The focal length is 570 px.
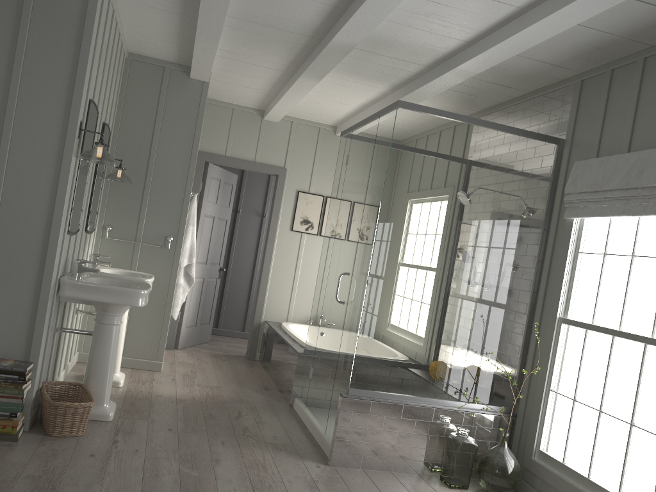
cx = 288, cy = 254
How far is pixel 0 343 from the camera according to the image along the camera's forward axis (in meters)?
3.27

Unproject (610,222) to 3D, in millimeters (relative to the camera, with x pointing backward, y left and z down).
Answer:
(-3358, -1909, -191)

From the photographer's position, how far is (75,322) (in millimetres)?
4632

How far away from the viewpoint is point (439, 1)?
309cm

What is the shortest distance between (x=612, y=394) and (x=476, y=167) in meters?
1.57

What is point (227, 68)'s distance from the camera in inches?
196

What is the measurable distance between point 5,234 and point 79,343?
6.60 ft

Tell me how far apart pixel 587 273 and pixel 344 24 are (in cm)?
212

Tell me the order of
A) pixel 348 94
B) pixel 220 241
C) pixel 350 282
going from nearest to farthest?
pixel 350 282
pixel 348 94
pixel 220 241

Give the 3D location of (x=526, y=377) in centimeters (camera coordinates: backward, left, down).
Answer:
(-357, -150, 77)

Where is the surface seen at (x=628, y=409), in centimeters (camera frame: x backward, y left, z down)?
(-298, -179, 81)

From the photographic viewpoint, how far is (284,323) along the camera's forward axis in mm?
6153

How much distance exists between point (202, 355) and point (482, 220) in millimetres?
3548

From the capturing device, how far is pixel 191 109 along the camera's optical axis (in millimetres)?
5148

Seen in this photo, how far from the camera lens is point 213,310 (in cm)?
700

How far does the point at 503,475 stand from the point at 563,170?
1999mm

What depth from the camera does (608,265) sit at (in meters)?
3.32

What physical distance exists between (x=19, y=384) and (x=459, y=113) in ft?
13.6

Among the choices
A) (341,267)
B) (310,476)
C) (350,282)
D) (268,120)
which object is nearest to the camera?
(310,476)

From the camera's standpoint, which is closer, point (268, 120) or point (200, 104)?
point (200, 104)

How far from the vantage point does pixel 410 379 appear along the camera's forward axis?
3.70m

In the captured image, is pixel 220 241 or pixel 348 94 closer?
pixel 348 94

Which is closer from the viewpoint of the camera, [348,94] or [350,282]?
[350,282]
